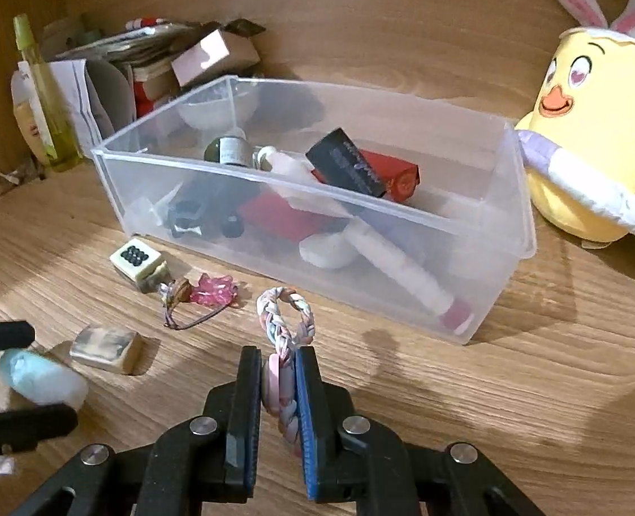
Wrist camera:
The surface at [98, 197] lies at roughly 29 centimetres from the camera.
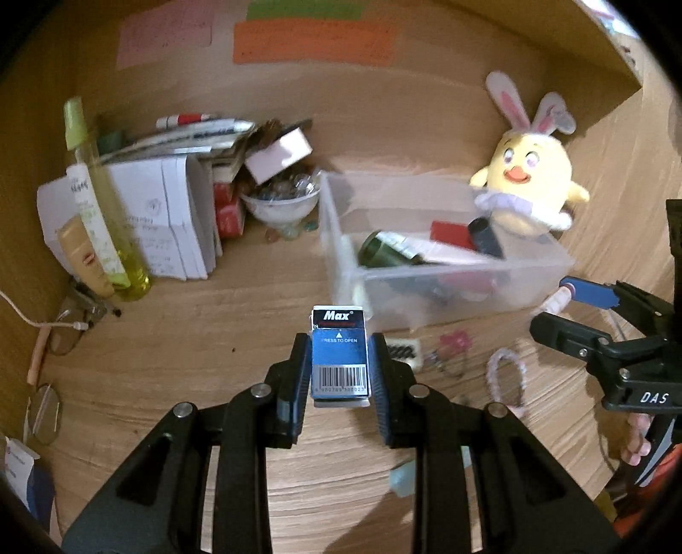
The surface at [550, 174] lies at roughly 27 centimetres from the camera.
